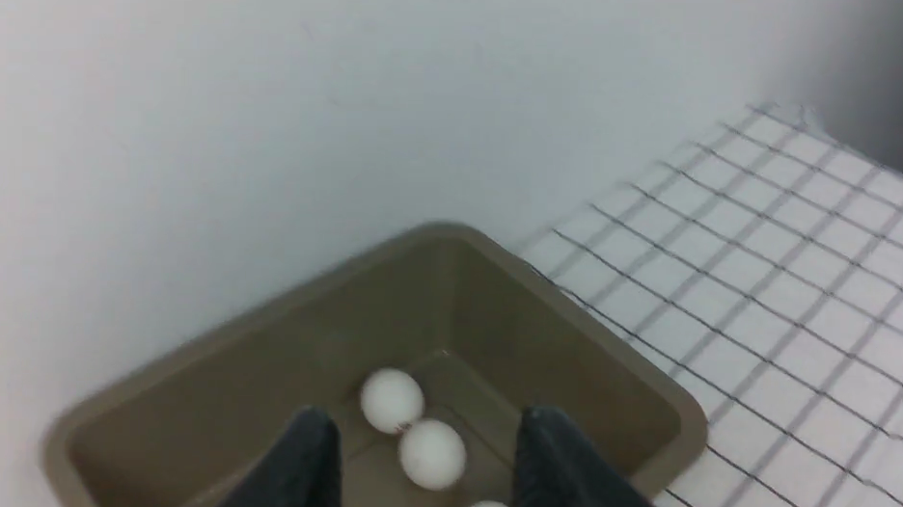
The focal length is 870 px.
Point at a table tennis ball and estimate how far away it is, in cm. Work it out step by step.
Pixel: (393, 399)
Edges: (371, 376), (410, 424)
Size in pixels = sqrt((410 - 371)^2 + (424 - 376)^2) = 62 px
Physical size: about 3.9 cm
Depth = focal length * physical size / size in pixels = 870 * 3.9 / 62 = 54.7 cm
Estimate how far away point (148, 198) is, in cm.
44.3
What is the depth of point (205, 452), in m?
0.527
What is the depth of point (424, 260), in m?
0.581
